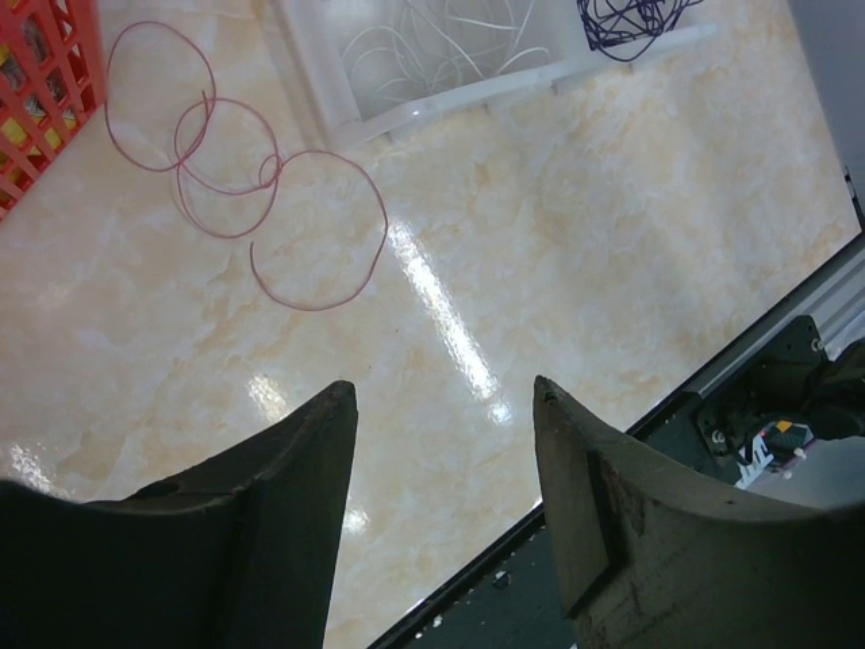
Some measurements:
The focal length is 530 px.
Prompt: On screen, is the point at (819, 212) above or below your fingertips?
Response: above

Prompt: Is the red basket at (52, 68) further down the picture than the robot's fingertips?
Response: no

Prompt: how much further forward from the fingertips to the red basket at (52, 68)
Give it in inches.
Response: approx. 6.2 in

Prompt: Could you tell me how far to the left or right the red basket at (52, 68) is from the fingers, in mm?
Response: left: 178 mm

